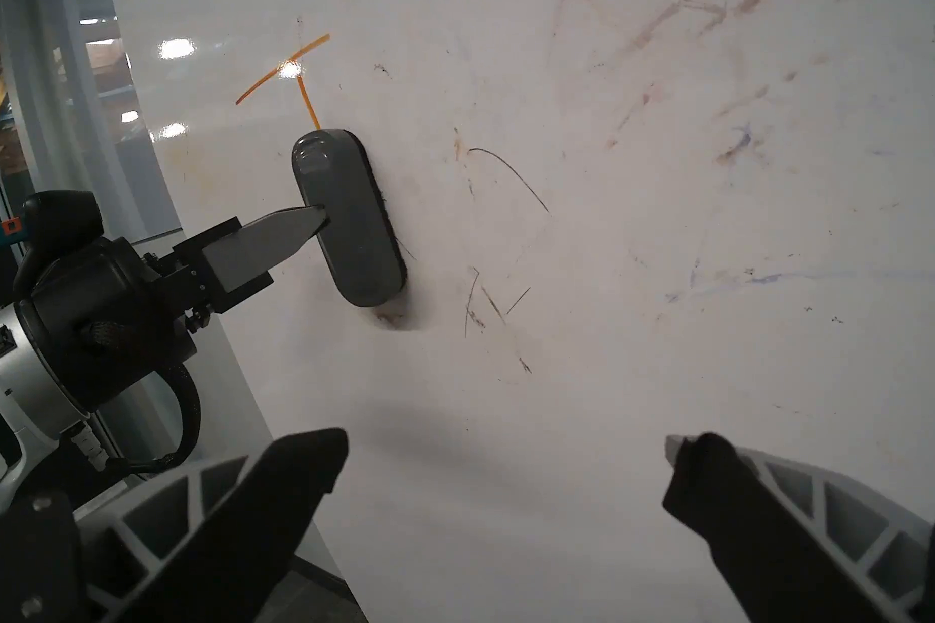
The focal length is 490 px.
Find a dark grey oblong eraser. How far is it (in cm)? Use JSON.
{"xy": [329, 160], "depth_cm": 31.2}
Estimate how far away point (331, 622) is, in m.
1.437
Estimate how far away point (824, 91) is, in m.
0.186
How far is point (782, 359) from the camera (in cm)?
24.0
